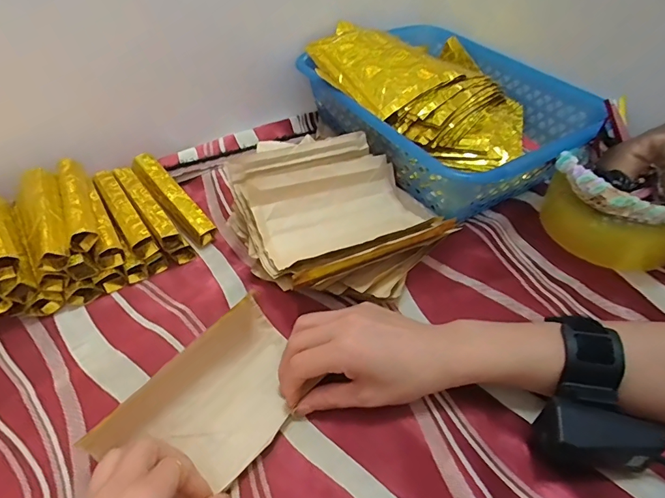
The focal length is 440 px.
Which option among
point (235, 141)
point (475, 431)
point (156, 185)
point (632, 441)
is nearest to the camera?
point (632, 441)

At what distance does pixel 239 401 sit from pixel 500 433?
189mm

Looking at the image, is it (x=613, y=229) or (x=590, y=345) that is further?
(x=613, y=229)

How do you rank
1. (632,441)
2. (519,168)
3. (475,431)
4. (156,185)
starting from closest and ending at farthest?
1. (632,441)
2. (475,431)
3. (519,168)
4. (156,185)

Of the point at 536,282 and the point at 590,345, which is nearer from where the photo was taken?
the point at 590,345

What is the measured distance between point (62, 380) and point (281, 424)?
0.585 ft

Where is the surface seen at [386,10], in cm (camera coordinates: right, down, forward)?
(8.5, -37.1, 68.7)

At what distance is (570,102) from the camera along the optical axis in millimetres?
502

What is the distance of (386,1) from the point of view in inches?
26.63

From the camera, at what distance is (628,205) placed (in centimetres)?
36.3

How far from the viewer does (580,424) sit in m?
0.272

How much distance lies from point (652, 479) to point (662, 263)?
21.5 cm

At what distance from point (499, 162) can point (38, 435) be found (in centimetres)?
49.1

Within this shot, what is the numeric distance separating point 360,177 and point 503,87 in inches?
10.00

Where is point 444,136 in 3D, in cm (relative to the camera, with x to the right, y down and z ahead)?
(12.6, -12.7, 49.9)

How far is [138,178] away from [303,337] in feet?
0.943

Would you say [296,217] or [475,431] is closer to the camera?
[475,431]

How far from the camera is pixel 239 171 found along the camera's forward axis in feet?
1.357

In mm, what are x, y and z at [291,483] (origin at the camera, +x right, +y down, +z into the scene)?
(-27, 157, 295)

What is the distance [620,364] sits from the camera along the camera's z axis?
28.6 cm

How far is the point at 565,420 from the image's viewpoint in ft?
0.890

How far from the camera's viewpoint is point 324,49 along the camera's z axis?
0.557 meters

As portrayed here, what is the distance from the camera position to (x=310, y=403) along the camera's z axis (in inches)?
12.46
